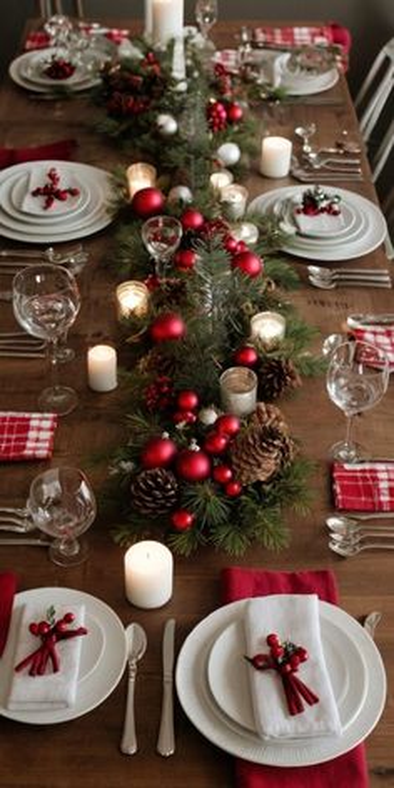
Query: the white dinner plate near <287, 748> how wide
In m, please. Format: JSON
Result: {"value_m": 0.26}
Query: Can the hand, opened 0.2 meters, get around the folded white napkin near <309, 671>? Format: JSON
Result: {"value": true}
